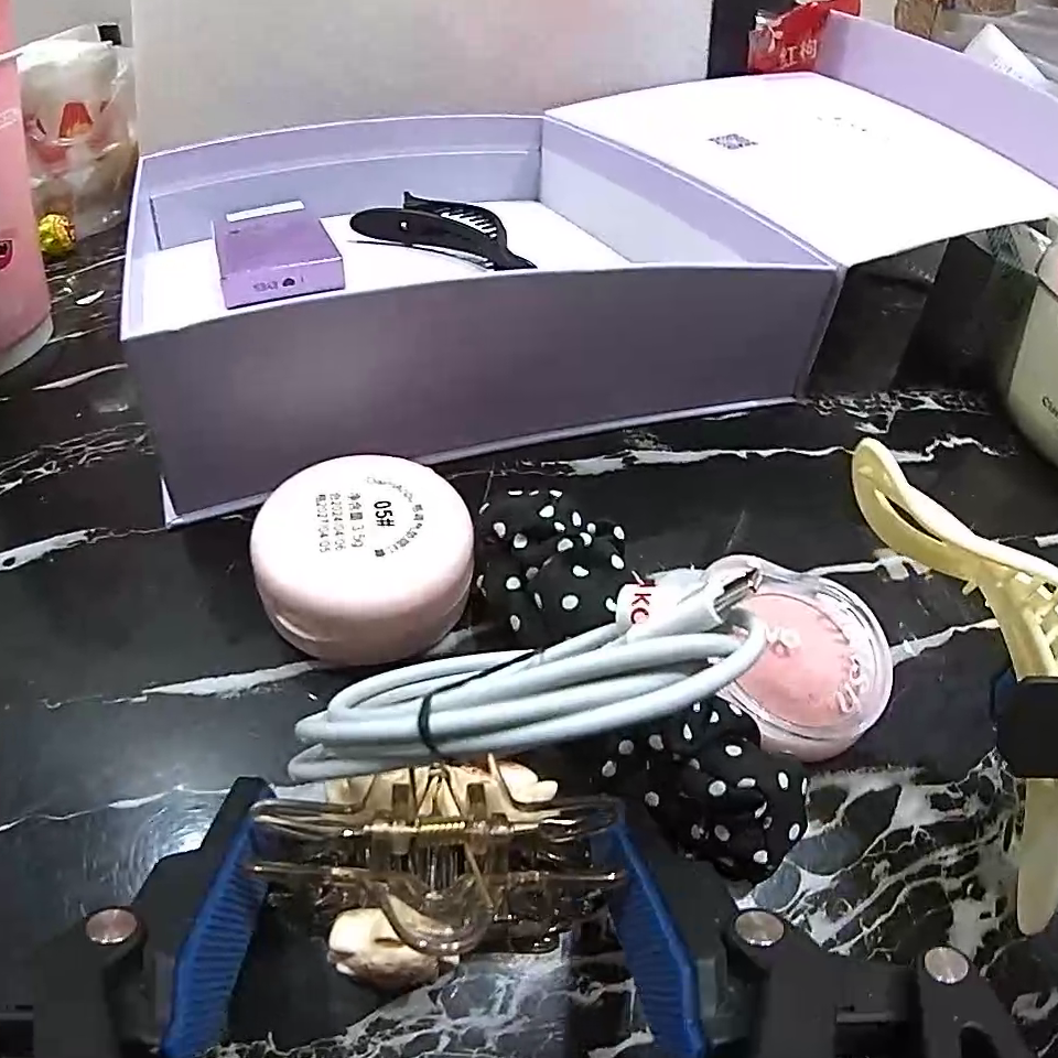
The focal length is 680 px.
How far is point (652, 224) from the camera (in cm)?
25.4
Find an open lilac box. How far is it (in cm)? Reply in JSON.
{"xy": [487, 360], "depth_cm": 16.6}
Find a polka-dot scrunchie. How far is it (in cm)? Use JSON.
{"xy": [708, 768], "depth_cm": 11.1}
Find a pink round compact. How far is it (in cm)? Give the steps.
Location: (363, 556)
Edges: (251, 570), (474, 550)
Apparent size = √((474 − 251)² + (570 − 550)²) = 224 px
Physical size ≈ 4.7 cm
Distance from the camera = focal length × physical size ÷ apparent size = 680 × 4.7 ÷ 224 = 14.3 cm
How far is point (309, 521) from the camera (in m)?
0.14
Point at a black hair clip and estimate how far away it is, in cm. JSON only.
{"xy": [443, 230], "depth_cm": 26.6}
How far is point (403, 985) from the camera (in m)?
0.10
